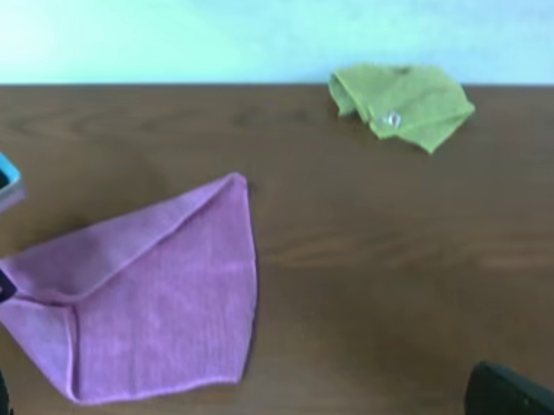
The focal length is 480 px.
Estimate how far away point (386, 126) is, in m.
0.665
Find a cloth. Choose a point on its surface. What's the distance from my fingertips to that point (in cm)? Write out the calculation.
Where the fingertips would meet: pixel (228, 399), depth ≈ 9.5 cm
Cloth: pixel (127, 314), depth ≈ 51.0 cm
Ahead = object depth − fingertip depth = 51.0 − 9.5 = 41.5 cm
Right of the fingertips ≈ -10.9 cm
Down from the fingertips ≈ 6.1 cm
Total distance = √(ahead² + right² + down²) = √(41.5² + (-10.9)² + 6.1²) = 43.3 cm
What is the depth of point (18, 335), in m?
0.495
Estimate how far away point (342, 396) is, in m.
0.455
